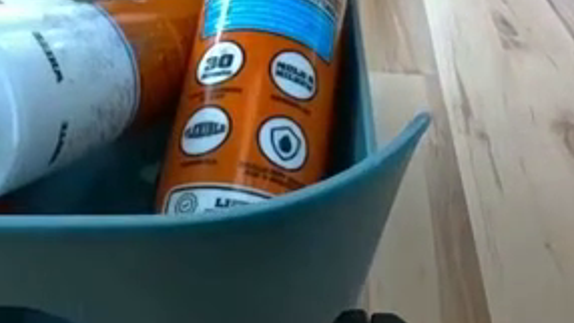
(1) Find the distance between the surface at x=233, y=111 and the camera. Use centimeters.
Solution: 17.6 cm.
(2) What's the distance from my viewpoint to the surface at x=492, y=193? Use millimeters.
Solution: 305 mm.
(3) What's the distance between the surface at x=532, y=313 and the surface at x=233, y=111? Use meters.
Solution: 0.146 m.
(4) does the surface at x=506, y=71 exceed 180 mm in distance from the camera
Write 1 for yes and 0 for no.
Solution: 1
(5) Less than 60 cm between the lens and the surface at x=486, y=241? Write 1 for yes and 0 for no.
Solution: 1
